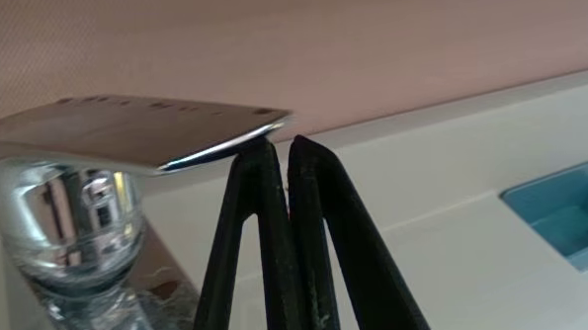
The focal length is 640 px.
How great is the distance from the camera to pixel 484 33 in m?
0.365

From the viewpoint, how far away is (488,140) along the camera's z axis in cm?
41.1

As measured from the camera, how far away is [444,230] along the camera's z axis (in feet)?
1.372

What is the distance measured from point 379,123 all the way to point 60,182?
226 millimetres

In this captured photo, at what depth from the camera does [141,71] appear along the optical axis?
259 millimetres

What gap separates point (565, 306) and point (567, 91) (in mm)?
137

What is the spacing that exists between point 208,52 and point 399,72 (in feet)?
0.388

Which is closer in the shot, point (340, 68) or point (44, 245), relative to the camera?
point (44, 245)

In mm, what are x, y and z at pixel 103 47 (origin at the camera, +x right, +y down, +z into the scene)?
(-74, -45, 244)

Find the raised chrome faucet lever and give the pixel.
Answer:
(126,129)

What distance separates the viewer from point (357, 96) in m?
0.340

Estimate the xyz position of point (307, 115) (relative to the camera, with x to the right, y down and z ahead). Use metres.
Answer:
(0.006, -0.025, 0.331)

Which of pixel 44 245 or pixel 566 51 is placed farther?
pixel 566 51

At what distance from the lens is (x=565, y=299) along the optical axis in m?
0.384

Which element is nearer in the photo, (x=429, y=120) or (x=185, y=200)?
(x=185, y=200)

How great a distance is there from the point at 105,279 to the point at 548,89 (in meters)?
0.333

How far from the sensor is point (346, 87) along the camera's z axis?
1.086 feet

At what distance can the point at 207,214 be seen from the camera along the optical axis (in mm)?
319
